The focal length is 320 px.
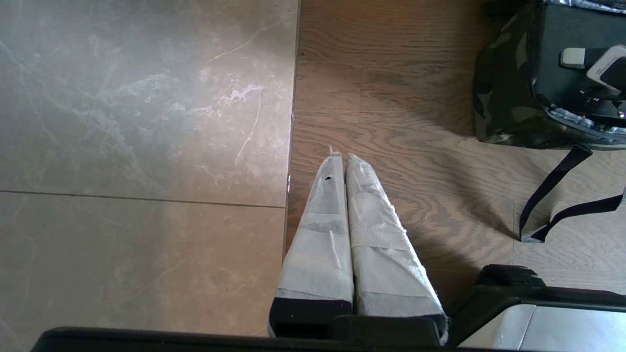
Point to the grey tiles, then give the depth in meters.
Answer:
(147,122), 0.595 meters

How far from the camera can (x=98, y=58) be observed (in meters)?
0.60

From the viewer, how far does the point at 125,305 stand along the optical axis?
22.19 inches

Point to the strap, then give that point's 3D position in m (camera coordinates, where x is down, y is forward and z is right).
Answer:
[543, 189], at (0.018, 0.610, 0.443)

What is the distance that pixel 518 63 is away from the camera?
51.1cm

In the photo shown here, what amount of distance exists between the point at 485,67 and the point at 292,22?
0.38 meters

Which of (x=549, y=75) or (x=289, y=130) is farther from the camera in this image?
(x=289, y=130)

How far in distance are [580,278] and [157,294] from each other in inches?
31.36

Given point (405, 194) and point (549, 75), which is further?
point (405, 194)

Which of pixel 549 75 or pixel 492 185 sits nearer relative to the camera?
pixel 549 75

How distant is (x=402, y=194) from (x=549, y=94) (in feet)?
0.92

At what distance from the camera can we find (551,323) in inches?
13.80

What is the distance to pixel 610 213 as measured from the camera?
61.8cm

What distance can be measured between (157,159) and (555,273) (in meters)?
0.79

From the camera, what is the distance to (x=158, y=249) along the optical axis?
22.54 inches

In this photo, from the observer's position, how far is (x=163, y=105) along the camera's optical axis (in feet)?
1.97

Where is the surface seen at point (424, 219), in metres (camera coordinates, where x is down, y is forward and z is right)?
(0.074, 0.613, 0.213)

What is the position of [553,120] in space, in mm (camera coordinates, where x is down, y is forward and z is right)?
(-91, 472, 358)

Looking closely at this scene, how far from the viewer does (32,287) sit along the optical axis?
565 millimetres
